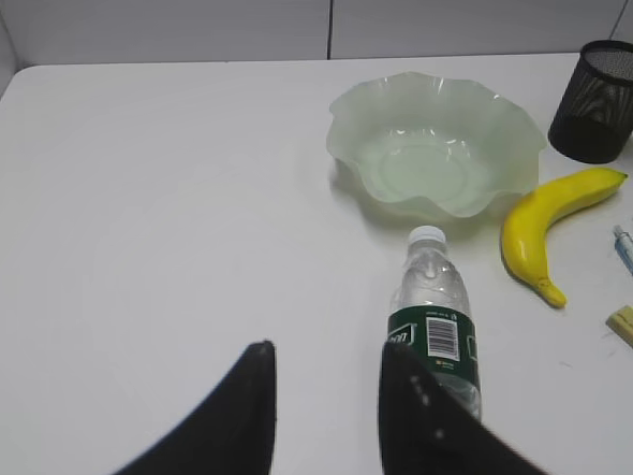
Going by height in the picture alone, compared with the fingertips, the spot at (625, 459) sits lower.
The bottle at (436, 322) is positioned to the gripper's right.
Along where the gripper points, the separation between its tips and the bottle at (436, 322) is 20.9cm.
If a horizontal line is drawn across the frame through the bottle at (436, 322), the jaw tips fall below it.
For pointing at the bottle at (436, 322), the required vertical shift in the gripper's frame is down.
